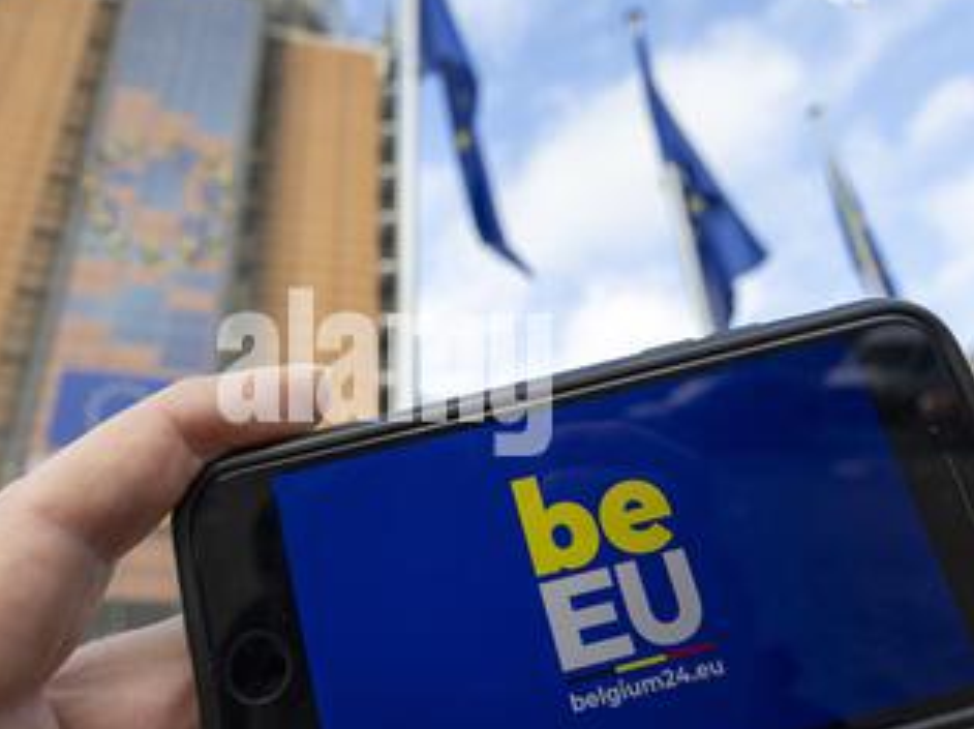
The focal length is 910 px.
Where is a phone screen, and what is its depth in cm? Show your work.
Position in the image: (618, 590)
Edge pixels: (308, 659), (922, 522)
Apparent size = sqrt((922 - 308)**2 + (659 - 522)**2) = 629 px
Physical size ~ 9.3 cm
Depth = focal length * physical size / apparent size = 910 * 9.3 / 629 = 13.5 cm
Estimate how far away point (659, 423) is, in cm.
14.1
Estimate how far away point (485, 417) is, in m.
0.144
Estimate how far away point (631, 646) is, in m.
0.132
